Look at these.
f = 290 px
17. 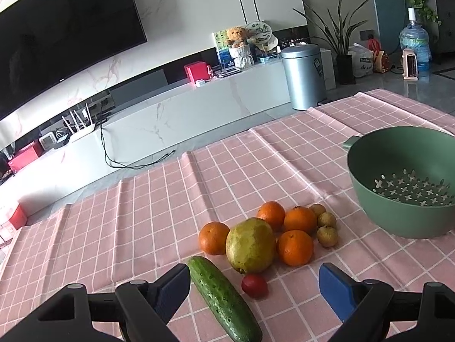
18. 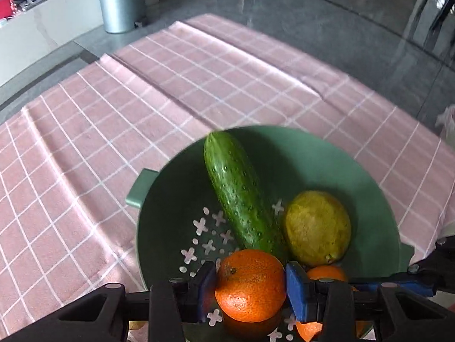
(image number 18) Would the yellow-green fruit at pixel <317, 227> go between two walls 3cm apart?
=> no
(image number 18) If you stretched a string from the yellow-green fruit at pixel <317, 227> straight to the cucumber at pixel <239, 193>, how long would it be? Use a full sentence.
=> From the yellow-green fruit at pixel <317, 227> to the cucumber at pixel <239, 193> it is 6.8cm.
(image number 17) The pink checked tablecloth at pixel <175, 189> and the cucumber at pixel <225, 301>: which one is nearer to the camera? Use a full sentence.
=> Of the pink checked tablecloth at pixel <175, 189> and the cucumber at pixel <225, 301>, the one in front from the camera's view is the cucumber.
